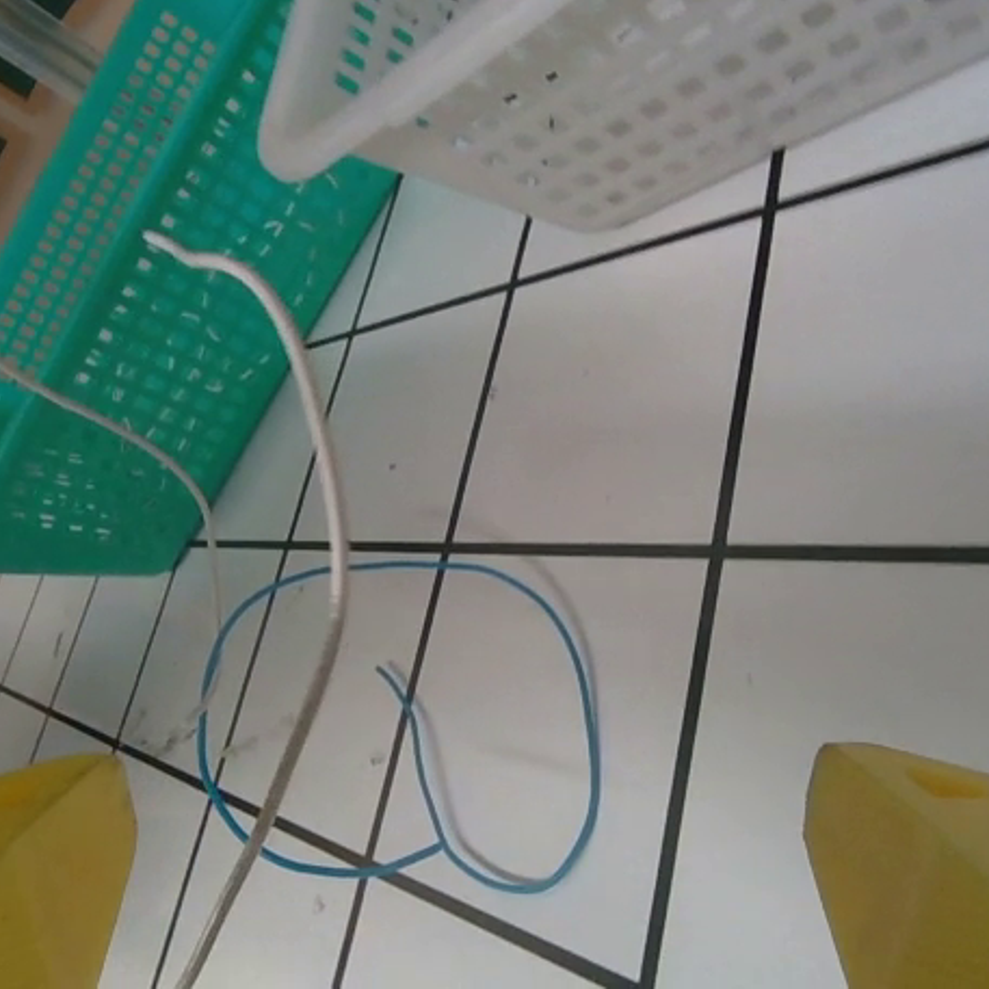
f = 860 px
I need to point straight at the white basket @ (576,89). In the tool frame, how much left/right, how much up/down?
0.028 metres to the right and 0.065 metres up

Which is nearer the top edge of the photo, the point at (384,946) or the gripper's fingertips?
the gripper's fingertips

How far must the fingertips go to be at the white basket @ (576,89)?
0.169 metres

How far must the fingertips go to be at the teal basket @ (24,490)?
0.313 metres

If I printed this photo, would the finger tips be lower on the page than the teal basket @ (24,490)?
yes

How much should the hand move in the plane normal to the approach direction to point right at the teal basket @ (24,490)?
0.178 metres to the left and 0.088 metres down

